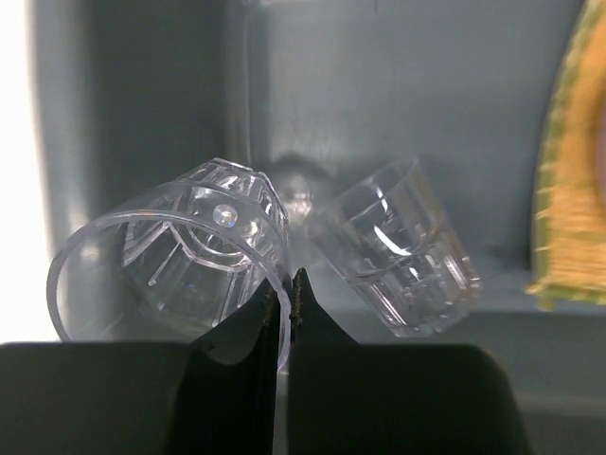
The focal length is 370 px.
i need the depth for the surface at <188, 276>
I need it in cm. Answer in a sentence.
From the viewpoint of this photo, the surface at <188, 276> is 18.1 cm away.
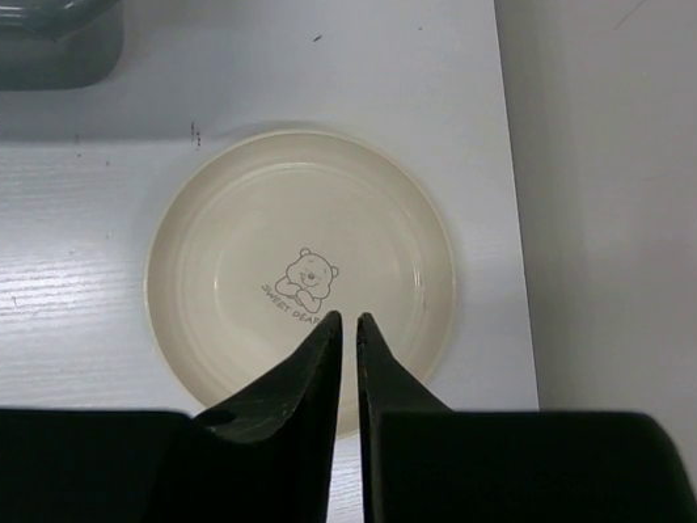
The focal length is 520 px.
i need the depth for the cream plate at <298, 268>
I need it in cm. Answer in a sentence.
From the viewpoint of this photo, the cream plate at <298, 268> is 35.2 cm away.
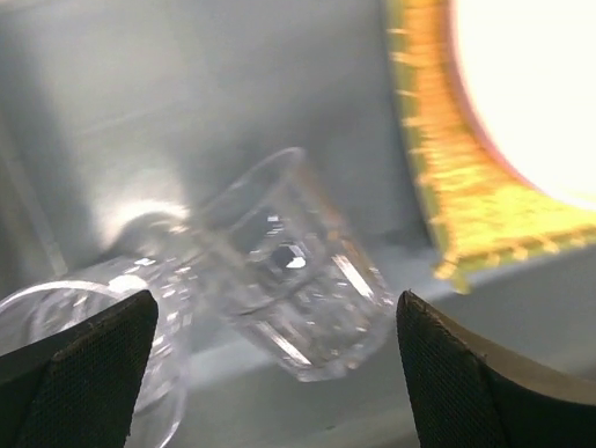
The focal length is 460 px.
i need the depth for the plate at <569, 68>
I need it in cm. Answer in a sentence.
From the viewpoint of this photo, the plate at <569, 68> is 24.0 cm away.
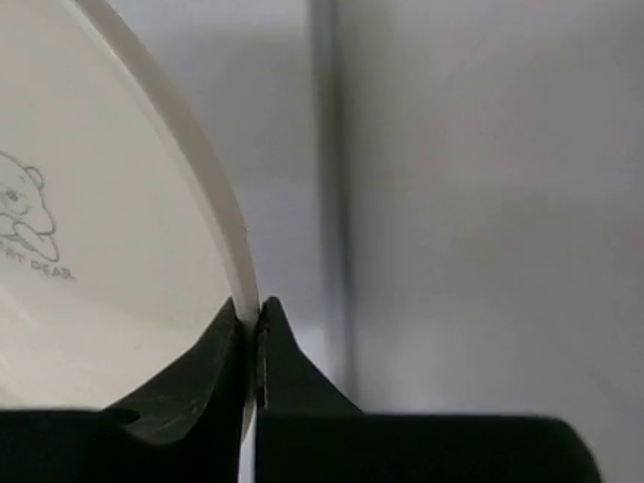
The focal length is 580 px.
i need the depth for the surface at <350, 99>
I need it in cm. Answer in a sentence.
From the viewpoint of this photo, the surface at <350, 99> is 37.3 cm away.
